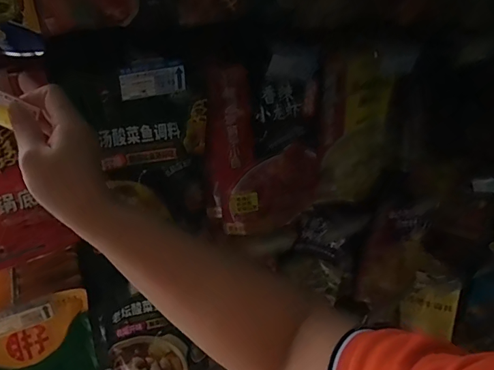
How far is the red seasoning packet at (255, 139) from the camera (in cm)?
66.4
